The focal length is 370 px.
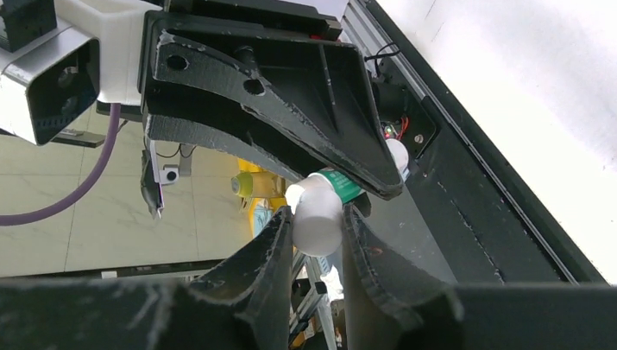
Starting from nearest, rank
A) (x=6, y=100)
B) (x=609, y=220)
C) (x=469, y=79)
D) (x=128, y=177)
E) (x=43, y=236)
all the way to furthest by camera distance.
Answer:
(x=6, y=100), (x=609, y=220), (x=469, y=79), (x=43, y=236), (x=128, y=177)

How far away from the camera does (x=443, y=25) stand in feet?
1.74

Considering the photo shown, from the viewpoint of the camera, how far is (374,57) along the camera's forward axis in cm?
66.8

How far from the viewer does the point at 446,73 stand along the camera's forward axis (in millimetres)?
524

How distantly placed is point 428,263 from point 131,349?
1.875 feet

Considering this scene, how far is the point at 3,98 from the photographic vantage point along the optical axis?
14.5cm

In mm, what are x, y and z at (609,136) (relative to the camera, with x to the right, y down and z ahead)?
(280, -36, 331)

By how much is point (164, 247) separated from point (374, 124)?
265.4cm

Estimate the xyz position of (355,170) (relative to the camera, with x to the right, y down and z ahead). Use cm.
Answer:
(2.2, -0.2, 17.5)

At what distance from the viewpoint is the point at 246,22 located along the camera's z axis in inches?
6.90

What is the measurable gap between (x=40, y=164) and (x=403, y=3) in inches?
108.21

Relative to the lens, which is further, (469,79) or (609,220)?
(469,79)

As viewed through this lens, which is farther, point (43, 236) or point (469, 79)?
point (43, 236)

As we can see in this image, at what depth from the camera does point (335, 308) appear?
0.83 meters

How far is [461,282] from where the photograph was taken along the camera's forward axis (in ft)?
1.62

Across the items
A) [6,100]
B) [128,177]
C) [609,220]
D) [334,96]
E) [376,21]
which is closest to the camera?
[6,100]

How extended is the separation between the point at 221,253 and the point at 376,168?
2683mm

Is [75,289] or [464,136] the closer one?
[75,289]

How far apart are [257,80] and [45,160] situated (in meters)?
2.98

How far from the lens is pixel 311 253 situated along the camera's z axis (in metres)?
0.14

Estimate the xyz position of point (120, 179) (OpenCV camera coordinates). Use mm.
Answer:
(-1350, 29, 2717)

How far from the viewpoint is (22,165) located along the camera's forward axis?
2486mm

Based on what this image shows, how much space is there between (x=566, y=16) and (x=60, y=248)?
2.72 meters
